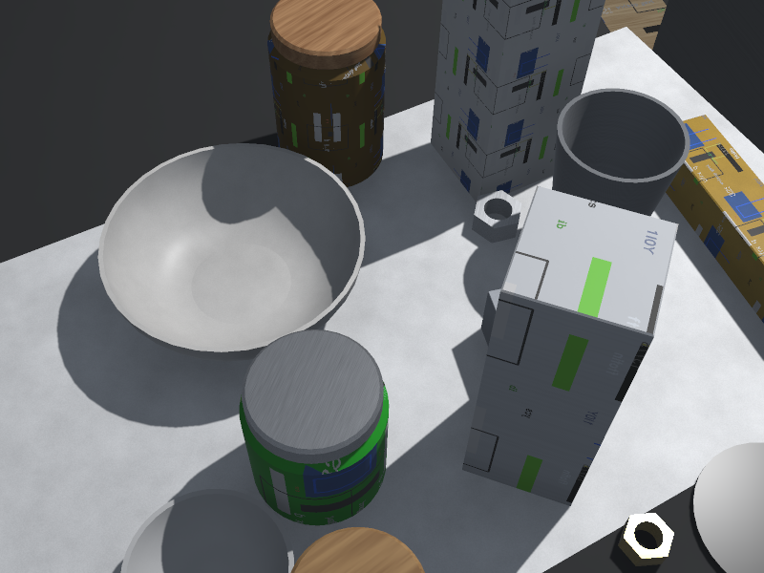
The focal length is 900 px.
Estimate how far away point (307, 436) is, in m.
0.452
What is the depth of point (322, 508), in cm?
49.9
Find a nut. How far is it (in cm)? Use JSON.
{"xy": [497, 206], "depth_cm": 65.9}
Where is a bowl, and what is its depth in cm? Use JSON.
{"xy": [231, 249], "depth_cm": 63.7}
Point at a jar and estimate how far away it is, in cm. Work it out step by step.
Pixel: (315, 426)
Edges: (242, 427), (387, 427)
Apparent span = 387 − 242 = 145 px
Real span ≈ 7.7 cm
Distance from the camera = focal length × real span / apparent span = 900 × 7.7 / 145 = 47.8 cm
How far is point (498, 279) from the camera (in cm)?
63.0
